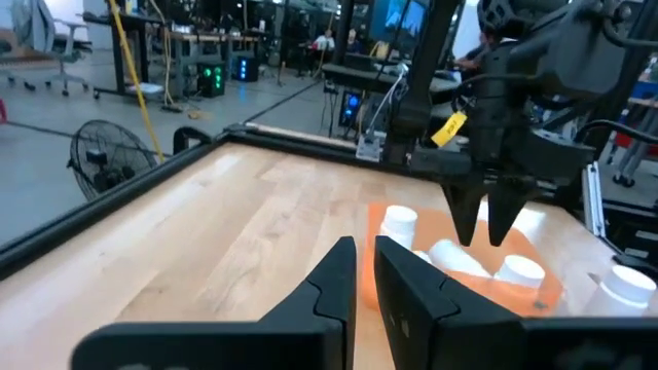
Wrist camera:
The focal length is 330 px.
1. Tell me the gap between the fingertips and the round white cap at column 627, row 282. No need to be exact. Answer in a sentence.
The separation between the fingertips and the round white cap at column 627, row 282 measures 36 centimeters.
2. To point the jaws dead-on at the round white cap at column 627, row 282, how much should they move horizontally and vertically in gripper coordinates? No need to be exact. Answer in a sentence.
To center the round white cap at column 627, row 282 on the tool axis, the gripper moves 28 centimeters to the right and 14 centimeters down.
